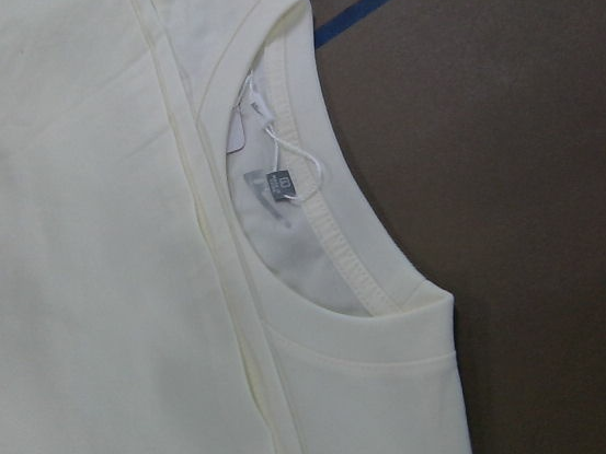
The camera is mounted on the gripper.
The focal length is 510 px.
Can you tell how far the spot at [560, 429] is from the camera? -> Roughly 0.19 metres from the viewpoint.
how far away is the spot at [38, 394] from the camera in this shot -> About 0.29 metres.
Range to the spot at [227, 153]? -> Roughly 0.26 metres from the viewpoint.
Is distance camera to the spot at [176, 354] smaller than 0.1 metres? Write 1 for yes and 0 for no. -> 0
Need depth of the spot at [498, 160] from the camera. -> The camera is 0.21 metres from the spot at [498, 160].
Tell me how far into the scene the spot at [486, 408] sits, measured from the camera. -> It's roughly 0.20 metres from the lens.
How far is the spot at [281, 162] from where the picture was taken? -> It's roughly 0.25 metres from the lens.
